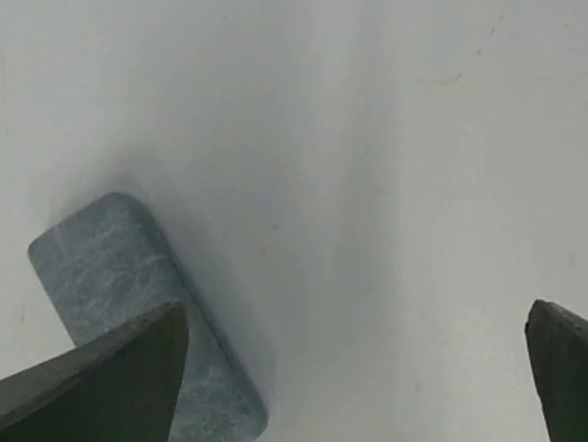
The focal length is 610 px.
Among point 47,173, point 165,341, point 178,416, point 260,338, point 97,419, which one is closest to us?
point 97,419

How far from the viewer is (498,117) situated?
1.197ft

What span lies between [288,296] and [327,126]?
0.107m

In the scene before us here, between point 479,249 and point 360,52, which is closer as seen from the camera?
point 479,249

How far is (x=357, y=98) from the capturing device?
0.384m

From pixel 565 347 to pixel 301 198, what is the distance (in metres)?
0.268

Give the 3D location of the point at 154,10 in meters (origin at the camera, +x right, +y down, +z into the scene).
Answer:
(-0.089, -0.137, 0.418)

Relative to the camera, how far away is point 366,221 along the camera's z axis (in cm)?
37.1

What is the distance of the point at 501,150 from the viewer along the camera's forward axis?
0.362m

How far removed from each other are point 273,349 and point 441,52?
20.8 centimetres

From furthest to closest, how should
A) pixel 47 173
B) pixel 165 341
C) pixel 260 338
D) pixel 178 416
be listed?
pixel 47 173, pixel 260 338, pixel 178 416, pixel 165 341

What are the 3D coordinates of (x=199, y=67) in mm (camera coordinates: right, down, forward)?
(-58, -98, 406)

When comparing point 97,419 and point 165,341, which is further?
point 165,341

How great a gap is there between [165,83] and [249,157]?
75mm

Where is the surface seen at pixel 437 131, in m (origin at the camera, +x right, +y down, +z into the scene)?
(0.088, -0.055, 0.371)

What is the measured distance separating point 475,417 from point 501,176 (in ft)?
0.467

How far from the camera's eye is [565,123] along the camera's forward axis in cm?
35.7

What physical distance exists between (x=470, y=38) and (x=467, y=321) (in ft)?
0.568

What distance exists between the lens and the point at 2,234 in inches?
16.26

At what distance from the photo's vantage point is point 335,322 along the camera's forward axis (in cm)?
36.4

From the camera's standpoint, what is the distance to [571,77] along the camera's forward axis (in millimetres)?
360

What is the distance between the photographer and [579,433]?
4.41 inches

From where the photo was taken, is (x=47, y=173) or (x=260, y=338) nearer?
(x=260, y=338)
